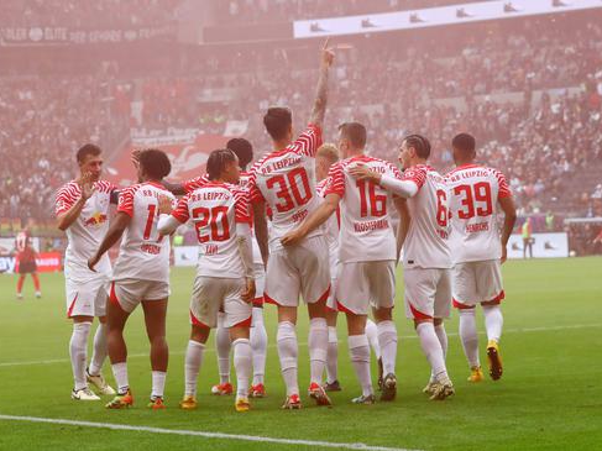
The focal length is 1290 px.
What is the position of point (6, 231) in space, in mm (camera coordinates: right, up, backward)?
(-13237, -278, -57981)

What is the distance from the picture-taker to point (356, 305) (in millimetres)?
11644

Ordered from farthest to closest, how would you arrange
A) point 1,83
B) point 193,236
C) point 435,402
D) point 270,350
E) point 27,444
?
point 1,83 → point 193,236 → point 270,350 → point 435,402 → point 27,444

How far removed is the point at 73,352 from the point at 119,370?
1.20 meters

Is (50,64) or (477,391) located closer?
(477,391)

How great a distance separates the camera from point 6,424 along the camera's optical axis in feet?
35.7

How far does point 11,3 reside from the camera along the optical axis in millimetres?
75771

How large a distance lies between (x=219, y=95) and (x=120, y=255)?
217 feet

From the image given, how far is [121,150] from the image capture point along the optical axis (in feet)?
235

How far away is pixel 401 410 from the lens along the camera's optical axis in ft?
35.8

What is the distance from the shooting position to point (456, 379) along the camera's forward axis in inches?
531

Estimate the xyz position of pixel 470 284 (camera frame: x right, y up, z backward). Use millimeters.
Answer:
(1787, -626, -13629)

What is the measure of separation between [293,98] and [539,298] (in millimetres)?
46986

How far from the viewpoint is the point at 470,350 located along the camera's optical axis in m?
13.4

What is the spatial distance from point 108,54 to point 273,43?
10.2m

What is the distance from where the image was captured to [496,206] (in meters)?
13.9

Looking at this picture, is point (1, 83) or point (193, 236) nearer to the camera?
point (193, 236)

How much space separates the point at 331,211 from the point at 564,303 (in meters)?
15.3

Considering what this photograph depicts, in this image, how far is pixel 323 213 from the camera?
36.7 feet

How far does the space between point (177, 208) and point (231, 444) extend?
2.83 metres

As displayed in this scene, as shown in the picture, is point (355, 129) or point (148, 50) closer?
point (355, 129)

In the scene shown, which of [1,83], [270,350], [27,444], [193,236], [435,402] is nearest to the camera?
[27,444]

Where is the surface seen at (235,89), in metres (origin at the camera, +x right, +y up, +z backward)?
(-3.91, 8.12, -77.04)
